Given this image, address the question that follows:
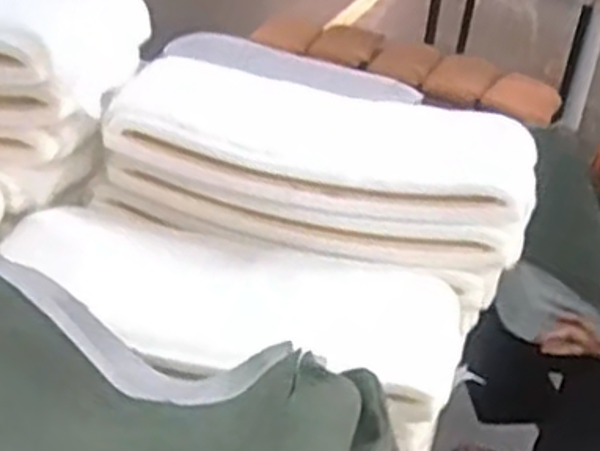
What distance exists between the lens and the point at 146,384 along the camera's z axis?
79.2 cm

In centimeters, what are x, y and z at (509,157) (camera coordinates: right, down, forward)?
(23.1, -7.4, 104.7)

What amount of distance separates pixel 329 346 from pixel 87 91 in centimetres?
36.4

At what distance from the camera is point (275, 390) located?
0.703 metres

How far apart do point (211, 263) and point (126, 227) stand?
113 millimetres

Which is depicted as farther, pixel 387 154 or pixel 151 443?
pixel 387 154

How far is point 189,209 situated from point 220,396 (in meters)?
0.327

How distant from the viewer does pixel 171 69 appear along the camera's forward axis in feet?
3.650

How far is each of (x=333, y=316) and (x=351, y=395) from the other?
287mm

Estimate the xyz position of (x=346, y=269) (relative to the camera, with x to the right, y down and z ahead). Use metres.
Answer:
(0.049, 0.046, 1.003)

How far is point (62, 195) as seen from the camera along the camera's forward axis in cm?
108.1

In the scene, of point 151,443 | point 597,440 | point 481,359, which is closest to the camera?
point 151,443

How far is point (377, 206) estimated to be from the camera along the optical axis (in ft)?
3.226

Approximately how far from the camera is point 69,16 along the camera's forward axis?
40.82 inches

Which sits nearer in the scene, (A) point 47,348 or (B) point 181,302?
(A) point 47,348

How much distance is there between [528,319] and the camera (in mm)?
1422

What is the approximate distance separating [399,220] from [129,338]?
0.996ft

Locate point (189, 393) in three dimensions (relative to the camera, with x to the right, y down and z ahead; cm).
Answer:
(-9.2, 14.0, 79.4)

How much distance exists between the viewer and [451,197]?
3.213ft

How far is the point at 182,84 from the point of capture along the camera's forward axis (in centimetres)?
109.0

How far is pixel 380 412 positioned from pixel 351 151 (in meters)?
0.382

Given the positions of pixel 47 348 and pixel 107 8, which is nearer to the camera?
pixel 47 348

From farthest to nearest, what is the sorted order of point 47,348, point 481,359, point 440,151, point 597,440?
1. point 481,359
2. point 597,440
3. point 440,151
4. point 47,348
